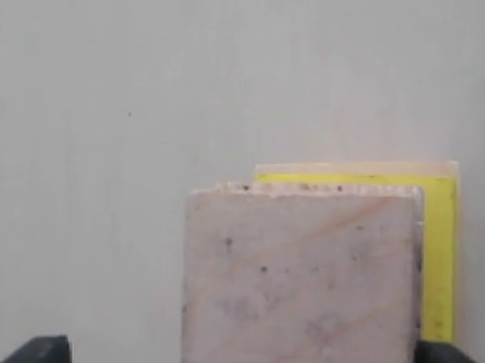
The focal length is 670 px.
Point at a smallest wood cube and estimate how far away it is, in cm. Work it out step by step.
Pixel: (302, 287)
Endpoints: (183, 298), (418, 305)
Span in pixels = √((418 − 183)² + (305 − 298)²) = 235 px
Real span ≈ 4.1 cm
Distance from the camera = focal length × real span ÷ span in pixels = 670 × 4.1 ÷ 235 = 11.7 cm
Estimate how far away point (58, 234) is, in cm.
38.2
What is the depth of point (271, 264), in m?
0.117
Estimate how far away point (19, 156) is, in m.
0.390
